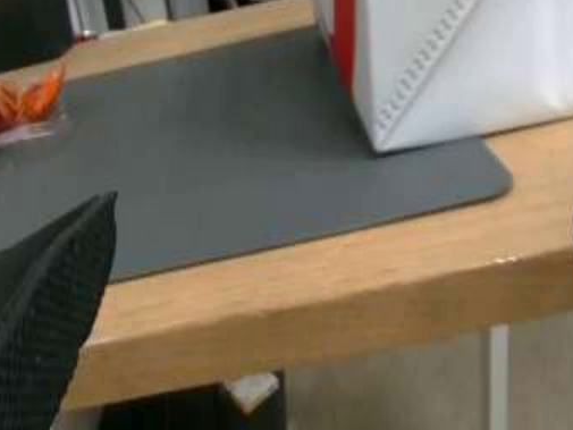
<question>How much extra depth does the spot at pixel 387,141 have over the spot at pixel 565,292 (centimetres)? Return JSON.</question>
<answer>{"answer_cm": 8.1}</answer>
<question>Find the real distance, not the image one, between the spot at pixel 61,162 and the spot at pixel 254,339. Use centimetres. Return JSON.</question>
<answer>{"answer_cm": 23.8}</answer>
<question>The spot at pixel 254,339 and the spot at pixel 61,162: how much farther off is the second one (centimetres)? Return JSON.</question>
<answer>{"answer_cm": 17.7}</answer>
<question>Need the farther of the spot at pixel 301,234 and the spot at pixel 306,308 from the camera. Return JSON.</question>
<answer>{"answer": "spot at pixel 301,234"}</answer>
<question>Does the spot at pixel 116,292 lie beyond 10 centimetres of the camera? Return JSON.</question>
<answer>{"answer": true}</answer>
